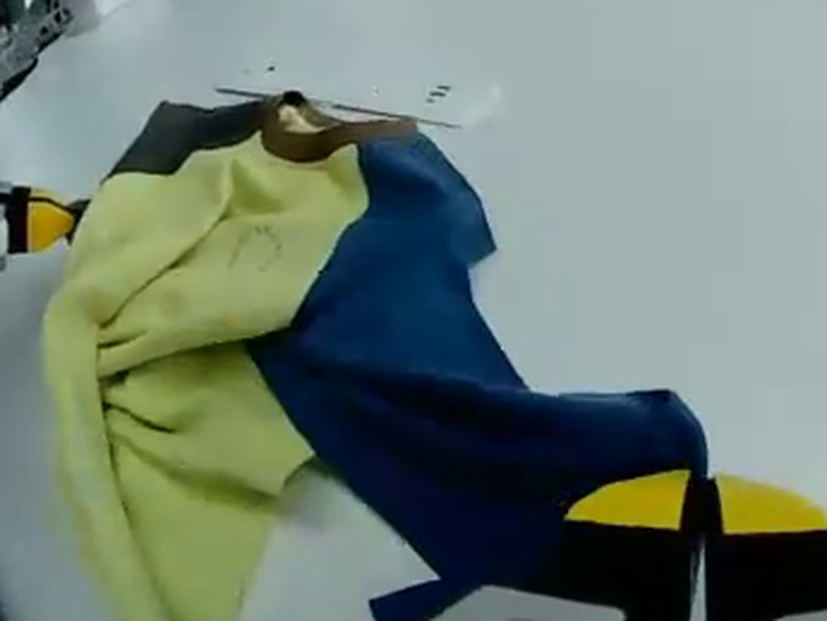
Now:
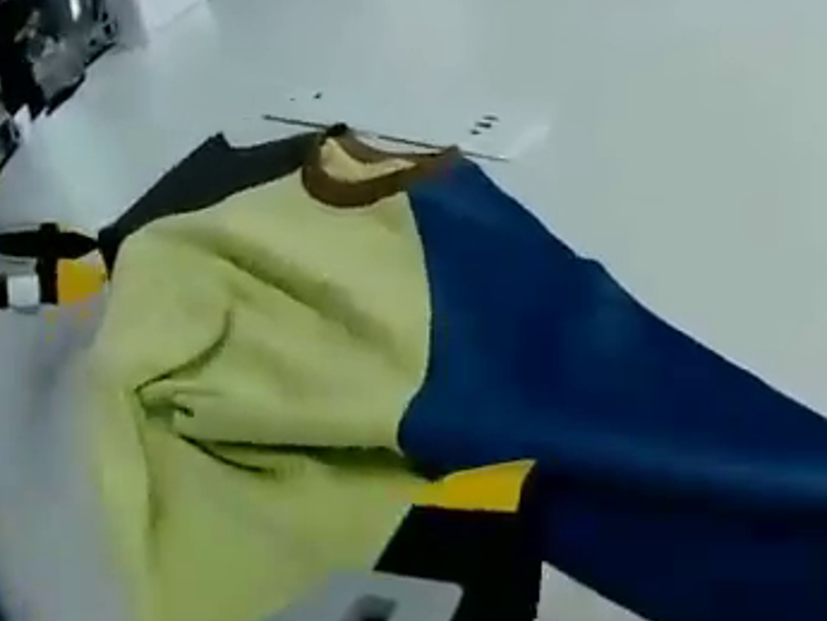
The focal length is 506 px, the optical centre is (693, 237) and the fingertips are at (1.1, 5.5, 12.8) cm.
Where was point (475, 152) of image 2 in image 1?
[428, 119]
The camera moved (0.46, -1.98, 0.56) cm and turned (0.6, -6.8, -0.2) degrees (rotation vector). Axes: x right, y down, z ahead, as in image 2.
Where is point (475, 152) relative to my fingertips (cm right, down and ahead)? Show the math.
Match in image 1: (428, 119)
Lens distortion: too large to triangulate
Estimated depth: about 30.8 cm
Right of the camera: about -14.4 cm
Down from the camera: about -5.6 cm
Offset = (right, down, depth) - fingertips = (-14.4, -5.6, 30.8) - (1.1, 5.5, 12.8) = (-15.5, -11.1, 18.0) cm
Between the fingers? no
